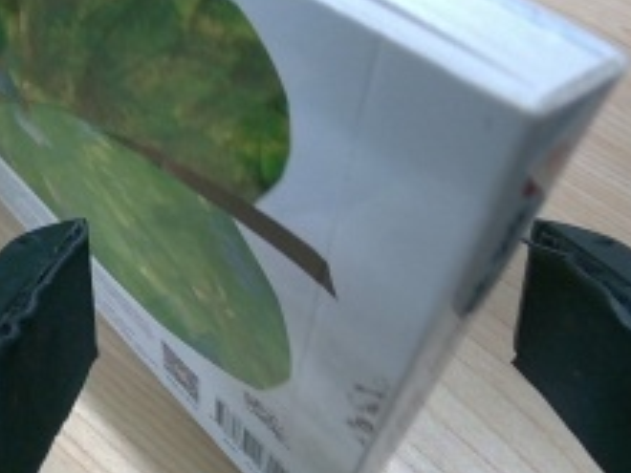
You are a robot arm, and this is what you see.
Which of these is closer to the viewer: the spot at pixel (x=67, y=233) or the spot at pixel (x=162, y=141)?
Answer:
The spot at pixel (x=67, y=233)
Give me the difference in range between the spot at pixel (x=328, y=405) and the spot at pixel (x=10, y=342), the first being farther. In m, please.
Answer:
About 0.050 m
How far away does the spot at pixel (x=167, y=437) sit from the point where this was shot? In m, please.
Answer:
About 0.162 m
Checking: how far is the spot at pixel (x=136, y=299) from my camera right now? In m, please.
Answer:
About 0.152 m
